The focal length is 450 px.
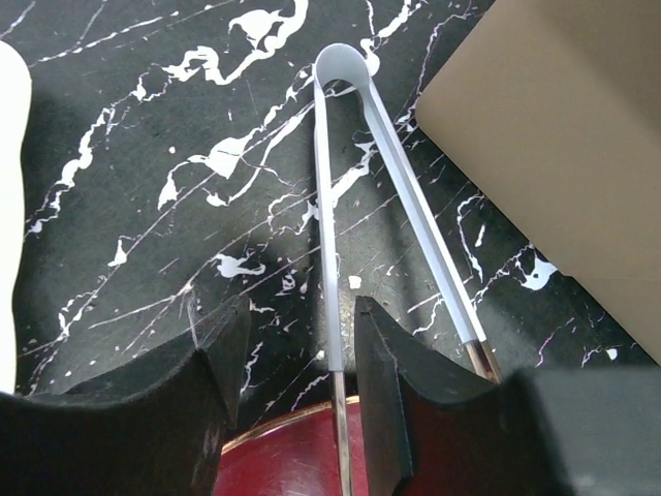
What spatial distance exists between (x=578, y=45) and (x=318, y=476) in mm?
176

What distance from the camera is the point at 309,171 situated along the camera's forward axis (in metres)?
0.203

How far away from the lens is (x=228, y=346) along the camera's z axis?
0.116m

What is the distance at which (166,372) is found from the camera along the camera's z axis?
8.0cm

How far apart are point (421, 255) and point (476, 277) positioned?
0.029 m

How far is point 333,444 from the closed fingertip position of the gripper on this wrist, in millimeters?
71

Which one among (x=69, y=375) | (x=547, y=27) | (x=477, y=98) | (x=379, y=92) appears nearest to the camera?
(x=547, y=27)

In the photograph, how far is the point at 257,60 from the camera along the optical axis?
201mm

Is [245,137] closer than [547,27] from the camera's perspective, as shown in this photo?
No

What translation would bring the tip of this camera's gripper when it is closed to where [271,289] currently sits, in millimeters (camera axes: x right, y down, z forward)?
(-16, -1, 49)

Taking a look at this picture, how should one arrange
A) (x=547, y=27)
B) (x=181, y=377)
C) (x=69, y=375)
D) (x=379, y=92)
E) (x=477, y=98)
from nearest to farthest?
(x=181, y=377) → (x=547, y=27) → (x=477, y=98) → (x=69, y=375) → (x=379, y=92)

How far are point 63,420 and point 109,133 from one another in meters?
0.175

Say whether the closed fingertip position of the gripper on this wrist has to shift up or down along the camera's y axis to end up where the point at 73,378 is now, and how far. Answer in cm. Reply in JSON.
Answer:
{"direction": "down", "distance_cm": 3.6}

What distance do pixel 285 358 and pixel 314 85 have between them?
122 mm

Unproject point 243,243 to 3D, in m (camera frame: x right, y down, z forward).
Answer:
(-0.039, -0.002, 0.197)

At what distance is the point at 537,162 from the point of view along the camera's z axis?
0.500 feet

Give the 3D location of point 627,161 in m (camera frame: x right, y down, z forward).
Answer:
(0.079, -0.023, 0.120)

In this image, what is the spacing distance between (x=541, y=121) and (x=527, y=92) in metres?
0.010

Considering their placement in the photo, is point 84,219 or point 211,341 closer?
point 211,341

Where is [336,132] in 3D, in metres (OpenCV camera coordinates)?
(0.002, -0.053, 0.205)

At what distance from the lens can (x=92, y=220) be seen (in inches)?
7.37

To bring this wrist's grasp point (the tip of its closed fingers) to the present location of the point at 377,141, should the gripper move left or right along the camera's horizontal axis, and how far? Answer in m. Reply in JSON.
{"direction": "right", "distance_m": 0.031}

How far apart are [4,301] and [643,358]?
0.288 metres

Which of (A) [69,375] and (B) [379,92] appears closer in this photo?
(A) [69,375]

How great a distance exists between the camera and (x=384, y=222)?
20.7 centimetres

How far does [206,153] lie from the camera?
196 mm

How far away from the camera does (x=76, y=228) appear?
186 millimetres
